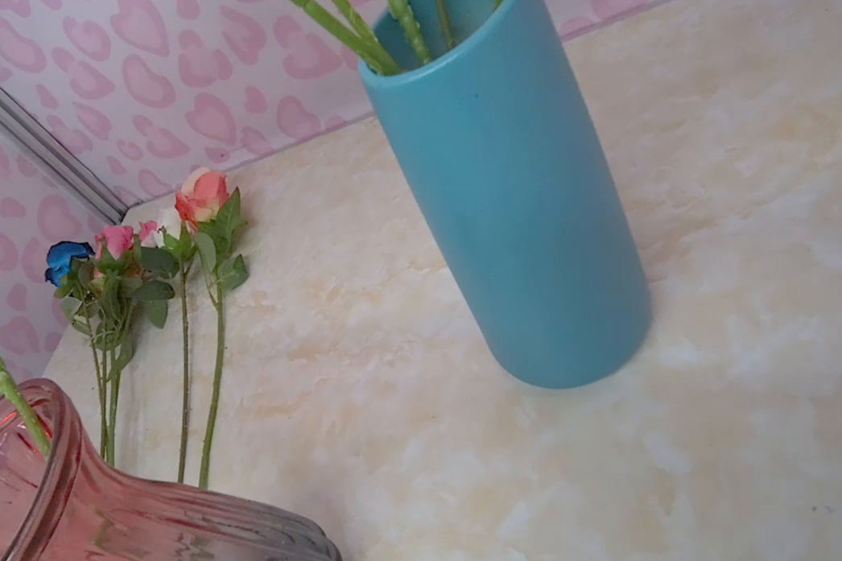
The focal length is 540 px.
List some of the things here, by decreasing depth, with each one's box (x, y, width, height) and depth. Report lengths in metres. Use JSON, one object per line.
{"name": "blue artificial rose", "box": [45, 241, 48, 46], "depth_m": 0.700}
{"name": "pink artificial rose", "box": [96, 225, 40, 35], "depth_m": 0.672}
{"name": "pink artificial rose", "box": [176, 168, 54, 59], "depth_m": 0.645}

